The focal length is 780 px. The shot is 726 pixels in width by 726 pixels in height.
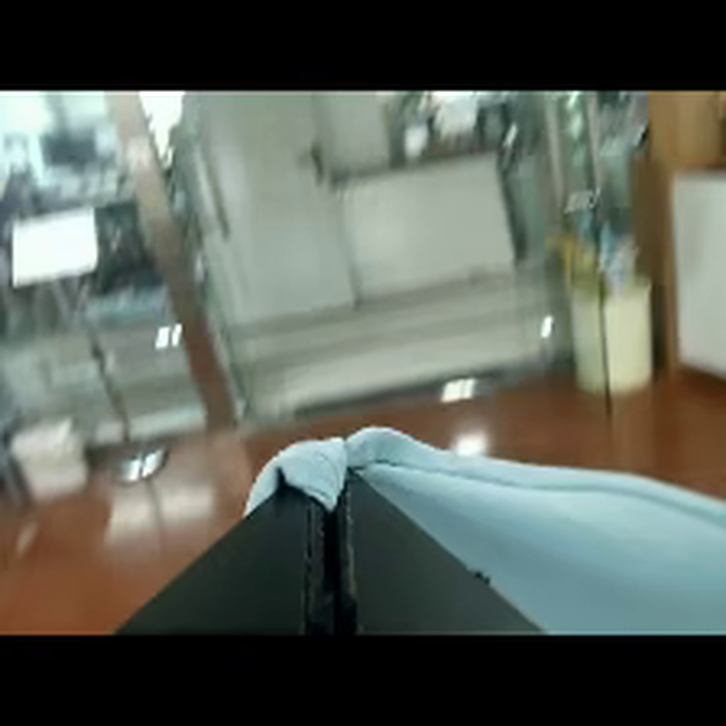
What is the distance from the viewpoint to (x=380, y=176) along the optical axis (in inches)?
56.18

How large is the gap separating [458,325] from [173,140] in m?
0.643

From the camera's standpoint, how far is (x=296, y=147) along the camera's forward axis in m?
1.398

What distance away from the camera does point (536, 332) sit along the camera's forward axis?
5.127 feet

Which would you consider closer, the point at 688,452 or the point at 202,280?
the point at 688,452

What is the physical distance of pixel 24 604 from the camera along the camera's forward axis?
117.0cm

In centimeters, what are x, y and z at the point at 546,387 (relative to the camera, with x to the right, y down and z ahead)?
(39.7, 2.3, 148.8)

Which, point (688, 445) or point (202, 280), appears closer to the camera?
point (688, 445)

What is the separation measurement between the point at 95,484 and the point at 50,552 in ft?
0.669

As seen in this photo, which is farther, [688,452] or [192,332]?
[192,332]

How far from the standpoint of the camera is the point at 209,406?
160.0 centimetres

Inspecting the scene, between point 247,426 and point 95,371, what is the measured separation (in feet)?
1.064

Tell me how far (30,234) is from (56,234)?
0.152 feet

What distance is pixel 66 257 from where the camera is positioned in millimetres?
1455

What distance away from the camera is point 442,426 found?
56.11 inches

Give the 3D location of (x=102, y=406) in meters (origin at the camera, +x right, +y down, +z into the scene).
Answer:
(-0.485, 0.064, 1.598)

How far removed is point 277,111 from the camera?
1.371m

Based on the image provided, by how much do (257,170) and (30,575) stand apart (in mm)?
791

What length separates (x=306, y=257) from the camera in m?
1.489

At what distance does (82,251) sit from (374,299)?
0.559 metres

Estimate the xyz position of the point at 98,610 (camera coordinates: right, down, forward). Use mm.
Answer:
(-344, 339, 1119)
